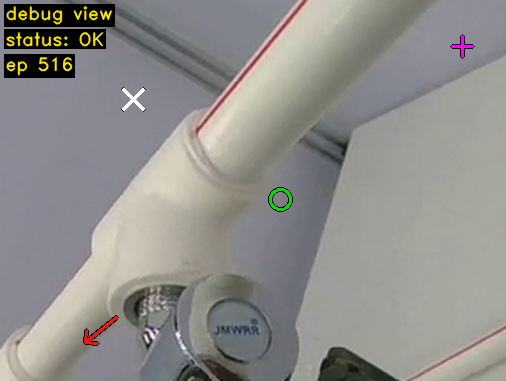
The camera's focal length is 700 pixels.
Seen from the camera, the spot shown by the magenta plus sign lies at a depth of 31.3 inches.
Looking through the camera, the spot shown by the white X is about 35.0 inches away.
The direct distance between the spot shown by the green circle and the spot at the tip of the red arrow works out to 28.1 inches.
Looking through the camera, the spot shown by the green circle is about 38.2 inches away.
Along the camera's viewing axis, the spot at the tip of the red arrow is 10.4 inches out.
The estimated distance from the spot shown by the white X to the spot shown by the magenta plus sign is 15.1 inches.
